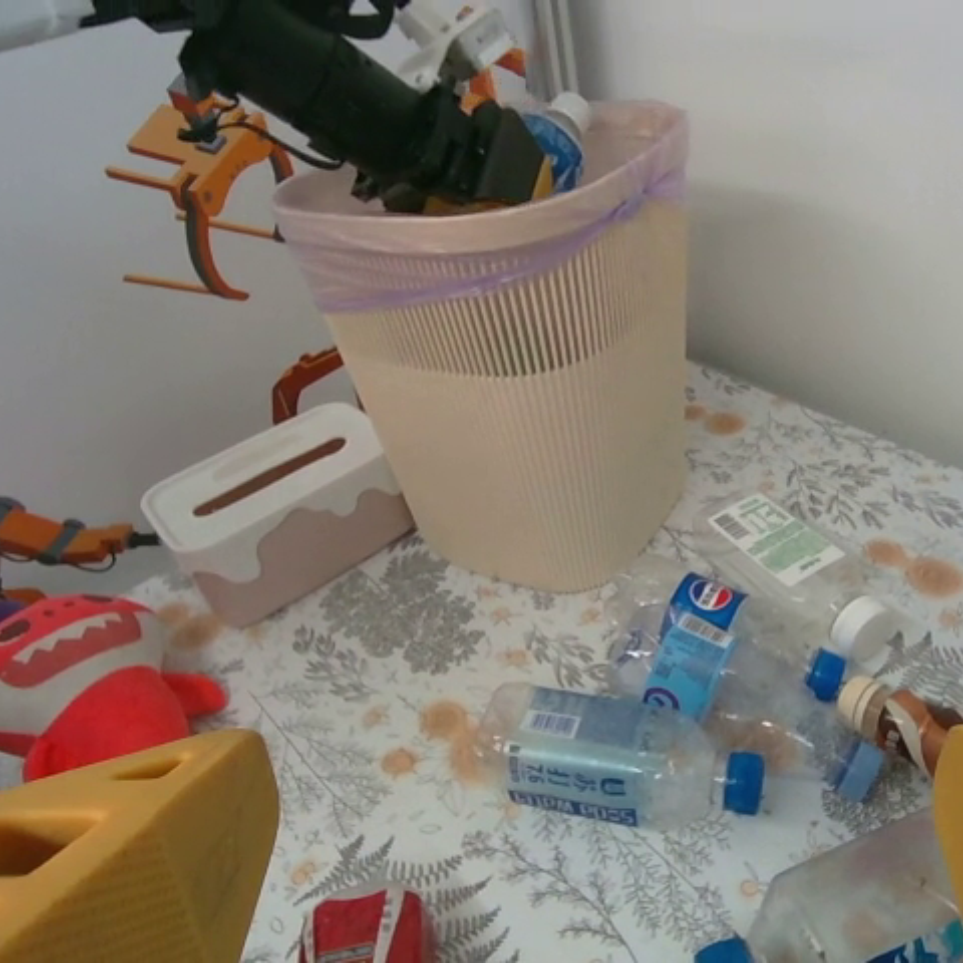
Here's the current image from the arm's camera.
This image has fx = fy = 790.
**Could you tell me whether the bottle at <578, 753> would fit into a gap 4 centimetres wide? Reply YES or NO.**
NO.

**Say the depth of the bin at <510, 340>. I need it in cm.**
47.3

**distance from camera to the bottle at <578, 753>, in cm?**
43.1

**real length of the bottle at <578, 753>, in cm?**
16.1

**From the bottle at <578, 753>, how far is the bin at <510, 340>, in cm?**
24.0

